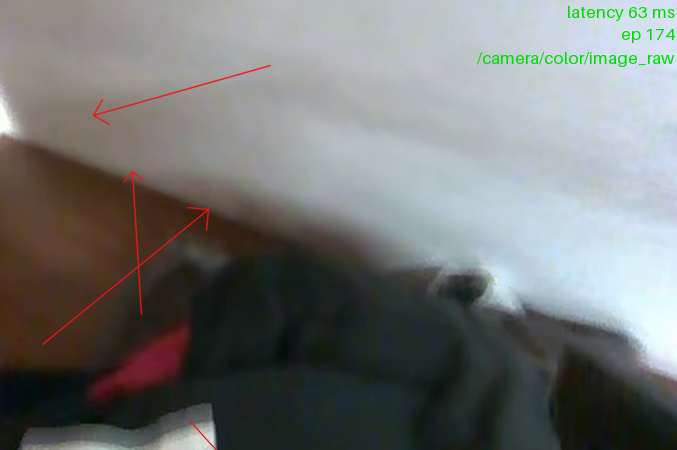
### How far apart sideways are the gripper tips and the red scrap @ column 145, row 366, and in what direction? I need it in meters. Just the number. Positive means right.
-0.046

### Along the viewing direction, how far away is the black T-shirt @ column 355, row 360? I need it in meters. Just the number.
0.229

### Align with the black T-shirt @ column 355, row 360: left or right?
right

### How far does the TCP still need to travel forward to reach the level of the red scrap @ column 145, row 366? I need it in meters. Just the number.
0.113

